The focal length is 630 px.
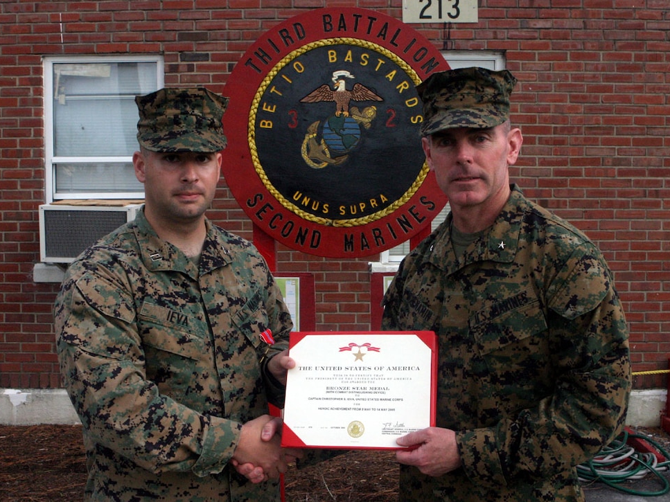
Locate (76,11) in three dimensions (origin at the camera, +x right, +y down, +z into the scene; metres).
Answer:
(-2.20, -2.04, 5.37)

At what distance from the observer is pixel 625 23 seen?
17.2 ft

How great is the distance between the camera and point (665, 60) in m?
5.28

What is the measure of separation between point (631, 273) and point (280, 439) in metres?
4.21

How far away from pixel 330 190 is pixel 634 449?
351 cm

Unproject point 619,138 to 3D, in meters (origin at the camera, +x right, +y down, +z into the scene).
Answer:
(2.42, -0.96, 5.31)

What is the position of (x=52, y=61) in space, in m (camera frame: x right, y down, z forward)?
(-2.46, -1.64, 5.50)

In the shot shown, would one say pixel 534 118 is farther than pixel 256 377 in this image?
Yes

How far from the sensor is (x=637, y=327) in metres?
5.39

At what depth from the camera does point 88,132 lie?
18.6 feet

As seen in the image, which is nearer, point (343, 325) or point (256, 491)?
point (256, 491)

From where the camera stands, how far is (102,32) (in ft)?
17.7

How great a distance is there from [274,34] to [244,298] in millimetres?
1309

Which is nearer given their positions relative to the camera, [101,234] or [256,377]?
[256,377]

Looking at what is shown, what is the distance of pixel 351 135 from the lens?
299 cm

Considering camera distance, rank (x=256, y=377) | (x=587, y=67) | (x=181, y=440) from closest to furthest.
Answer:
(x=181, y=440) < (x=256, y=377) < (x=587, y=67)

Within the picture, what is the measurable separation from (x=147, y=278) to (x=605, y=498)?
3.55 meters

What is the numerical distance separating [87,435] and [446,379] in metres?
1.22

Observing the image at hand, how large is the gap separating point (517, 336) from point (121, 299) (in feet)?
4.22

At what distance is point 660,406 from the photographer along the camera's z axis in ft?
17.6

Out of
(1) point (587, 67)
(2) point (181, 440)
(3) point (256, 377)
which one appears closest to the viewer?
(2) point (181, 440)

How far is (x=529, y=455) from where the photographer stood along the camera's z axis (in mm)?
1864

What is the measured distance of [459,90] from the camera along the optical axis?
6.94 ft
